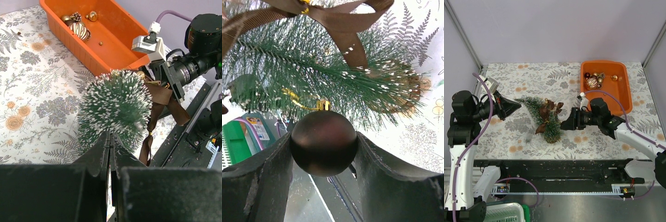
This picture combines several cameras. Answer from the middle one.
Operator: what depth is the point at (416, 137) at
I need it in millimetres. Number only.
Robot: 253
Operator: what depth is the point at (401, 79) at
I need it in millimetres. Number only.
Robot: 178
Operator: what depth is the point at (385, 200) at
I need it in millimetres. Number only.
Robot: 68
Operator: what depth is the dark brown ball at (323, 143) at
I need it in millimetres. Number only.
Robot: 117
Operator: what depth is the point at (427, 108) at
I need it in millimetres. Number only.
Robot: 242
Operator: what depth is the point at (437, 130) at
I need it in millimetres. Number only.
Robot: 233
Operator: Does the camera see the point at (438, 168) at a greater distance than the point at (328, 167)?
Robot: yep
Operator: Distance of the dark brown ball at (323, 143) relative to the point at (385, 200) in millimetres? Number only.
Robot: 57
